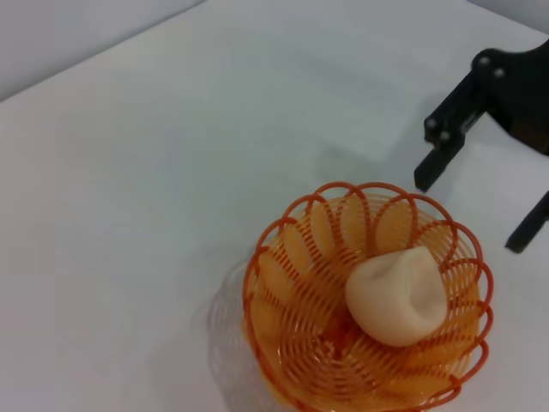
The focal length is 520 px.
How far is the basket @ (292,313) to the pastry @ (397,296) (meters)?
Approximately 0.064 m.
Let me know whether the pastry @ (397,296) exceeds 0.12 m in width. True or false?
False.
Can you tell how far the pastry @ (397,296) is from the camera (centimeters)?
The camera is 30.6 cm from the pastry @ (397,296).
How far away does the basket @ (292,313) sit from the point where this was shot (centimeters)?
Maybe 32.1 cm.
